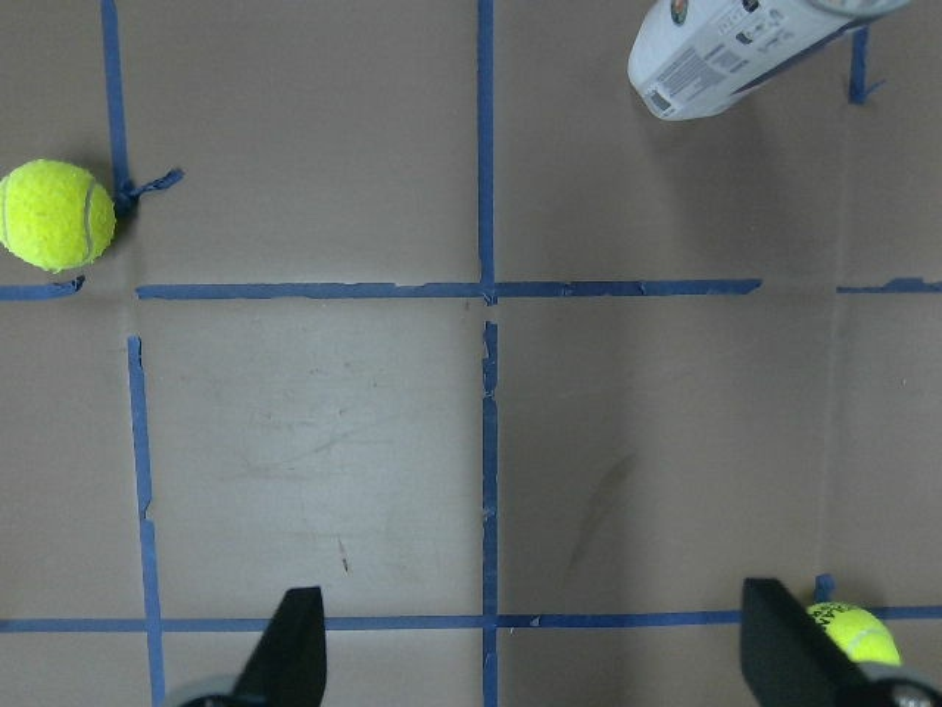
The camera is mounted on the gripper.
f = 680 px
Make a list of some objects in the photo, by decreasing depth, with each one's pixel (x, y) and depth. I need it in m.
yellow tennis ball: [858, 634], 0.439 m
yellow tennis ball: [55, 217], 0.396 m
white plastic bottle: [689, 59], 0.362 m

